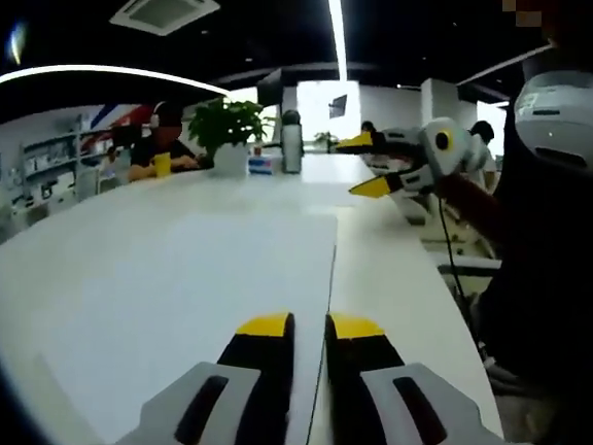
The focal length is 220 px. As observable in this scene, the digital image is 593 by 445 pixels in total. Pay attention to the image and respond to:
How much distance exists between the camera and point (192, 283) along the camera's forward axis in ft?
0.552

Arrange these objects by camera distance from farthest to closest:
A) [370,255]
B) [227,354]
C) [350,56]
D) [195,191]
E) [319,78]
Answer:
[319,78]
[350,56]
[195,191]
[370,255]
[227,354]

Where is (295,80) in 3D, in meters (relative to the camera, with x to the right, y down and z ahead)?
(-0.052, -3.614, 4.718)

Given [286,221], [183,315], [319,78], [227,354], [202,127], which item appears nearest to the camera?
[227,354]

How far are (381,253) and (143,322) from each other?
0.239 metres

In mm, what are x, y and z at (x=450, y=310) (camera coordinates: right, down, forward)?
(126, 73, 136)

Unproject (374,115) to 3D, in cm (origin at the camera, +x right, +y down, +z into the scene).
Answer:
(183.5, -255.8, 452.5)

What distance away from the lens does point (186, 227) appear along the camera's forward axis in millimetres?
284

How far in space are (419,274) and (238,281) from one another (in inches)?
6.79

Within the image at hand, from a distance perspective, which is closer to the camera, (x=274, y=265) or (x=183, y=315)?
(x=183, y=315)

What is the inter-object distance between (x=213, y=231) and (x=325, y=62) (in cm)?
521.4

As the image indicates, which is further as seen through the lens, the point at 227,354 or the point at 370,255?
the point at 370,255

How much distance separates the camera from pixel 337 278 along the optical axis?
19.4 cm

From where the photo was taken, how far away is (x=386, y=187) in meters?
0.243

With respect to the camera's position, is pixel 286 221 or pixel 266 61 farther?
pixel 266 61

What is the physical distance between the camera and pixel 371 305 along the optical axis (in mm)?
157

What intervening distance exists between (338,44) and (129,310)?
13.402ft

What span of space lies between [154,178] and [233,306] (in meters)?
1.077

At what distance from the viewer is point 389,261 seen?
8.55 inches

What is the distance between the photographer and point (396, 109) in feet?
14.229

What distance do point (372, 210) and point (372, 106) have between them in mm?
5215

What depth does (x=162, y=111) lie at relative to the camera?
1030 mm

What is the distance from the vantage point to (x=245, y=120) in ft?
2.389
